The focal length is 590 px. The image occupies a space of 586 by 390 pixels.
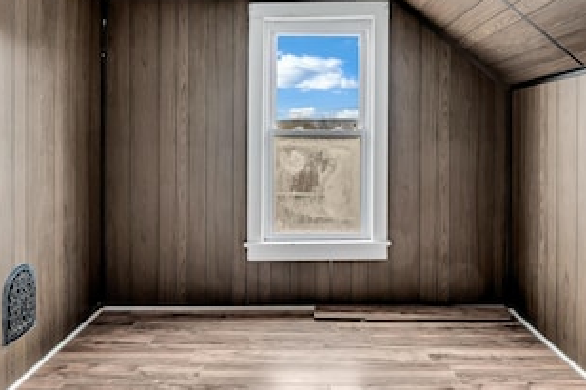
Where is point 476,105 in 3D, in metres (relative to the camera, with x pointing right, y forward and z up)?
(1.22, 3.89, 0.60)

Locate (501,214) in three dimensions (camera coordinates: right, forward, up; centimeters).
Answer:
(139, 395, -12)

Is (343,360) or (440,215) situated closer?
(343,360)

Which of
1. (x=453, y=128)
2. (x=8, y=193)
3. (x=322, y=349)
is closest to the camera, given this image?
(x=8, y=193)

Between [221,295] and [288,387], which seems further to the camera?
[221,295]

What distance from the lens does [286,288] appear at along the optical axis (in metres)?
4.00

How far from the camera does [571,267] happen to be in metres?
3.13

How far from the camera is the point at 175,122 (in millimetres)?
3879

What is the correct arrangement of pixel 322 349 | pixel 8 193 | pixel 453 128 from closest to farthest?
pixel 8 193
pixel 322 349
pixel 453 128

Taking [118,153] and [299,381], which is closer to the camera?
[299,381]

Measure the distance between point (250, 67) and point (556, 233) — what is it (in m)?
2.09

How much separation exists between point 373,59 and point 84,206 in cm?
207

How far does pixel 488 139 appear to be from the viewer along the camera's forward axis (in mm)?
3905

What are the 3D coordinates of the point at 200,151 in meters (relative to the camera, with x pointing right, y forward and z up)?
(-0.61, 3.90, 0.30)

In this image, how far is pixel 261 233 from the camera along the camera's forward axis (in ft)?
13.0

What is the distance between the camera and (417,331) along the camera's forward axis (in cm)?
353

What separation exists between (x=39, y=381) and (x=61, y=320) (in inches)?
20.7

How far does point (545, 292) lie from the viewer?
3461mm

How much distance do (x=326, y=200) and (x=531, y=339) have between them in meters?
1.49

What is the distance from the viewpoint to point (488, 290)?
13.1 ft

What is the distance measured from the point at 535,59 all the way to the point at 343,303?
1948 millimetres

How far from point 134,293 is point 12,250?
4.30 ft

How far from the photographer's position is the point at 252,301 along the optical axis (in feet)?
13.1
